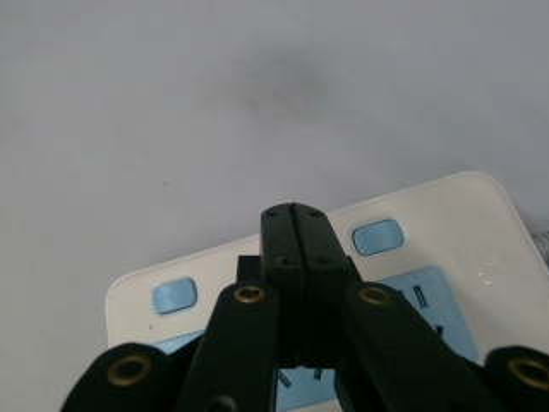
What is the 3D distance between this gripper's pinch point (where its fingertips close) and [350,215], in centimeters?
4.7

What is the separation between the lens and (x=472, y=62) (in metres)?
0.19

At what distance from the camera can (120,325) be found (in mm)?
150

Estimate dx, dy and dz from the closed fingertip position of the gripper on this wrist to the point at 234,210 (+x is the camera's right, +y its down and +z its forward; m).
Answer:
(-0.022, -0.004, 0.076)

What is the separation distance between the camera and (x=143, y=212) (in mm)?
198

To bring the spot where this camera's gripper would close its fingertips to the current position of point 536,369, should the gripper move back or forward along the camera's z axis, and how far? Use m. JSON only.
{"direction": "back", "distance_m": 0.058}

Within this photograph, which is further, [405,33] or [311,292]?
[405,33]

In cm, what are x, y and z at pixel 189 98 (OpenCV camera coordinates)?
(-5.0, -6.3, 21.7)

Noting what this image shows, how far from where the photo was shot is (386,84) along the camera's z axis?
0.20 meters

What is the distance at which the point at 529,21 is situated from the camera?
0.632 ft

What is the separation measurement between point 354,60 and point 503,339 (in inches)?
5.86

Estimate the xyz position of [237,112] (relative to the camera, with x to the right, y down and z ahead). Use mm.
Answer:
(-21, -52, 208)

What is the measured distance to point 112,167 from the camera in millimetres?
211

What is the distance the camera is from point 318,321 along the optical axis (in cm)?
7.3

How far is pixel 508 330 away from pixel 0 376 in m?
0.23

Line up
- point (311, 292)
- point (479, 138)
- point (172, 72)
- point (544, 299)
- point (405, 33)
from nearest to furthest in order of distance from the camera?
1. point (311, 292)
2. point (544, 299)
3. point (479, 138)
4. point (405, 33)
5. point (172, 72)

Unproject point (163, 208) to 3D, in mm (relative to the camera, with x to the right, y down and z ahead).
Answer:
(-59, 1, 196)

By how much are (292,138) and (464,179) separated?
0.08 metres

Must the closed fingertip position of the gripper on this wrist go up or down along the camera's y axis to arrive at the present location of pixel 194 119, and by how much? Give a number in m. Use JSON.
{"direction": "up", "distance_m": 0.056}

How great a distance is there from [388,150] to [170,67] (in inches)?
5.51

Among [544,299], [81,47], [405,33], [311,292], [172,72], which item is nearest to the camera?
[311,292]

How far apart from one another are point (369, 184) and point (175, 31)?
0.16 metres

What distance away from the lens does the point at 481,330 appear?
12.9 cm

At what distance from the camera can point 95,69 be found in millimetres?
239

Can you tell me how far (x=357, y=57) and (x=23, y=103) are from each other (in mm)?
219

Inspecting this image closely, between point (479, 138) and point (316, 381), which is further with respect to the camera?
point (479, 138)

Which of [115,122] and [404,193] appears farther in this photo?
[115,122]
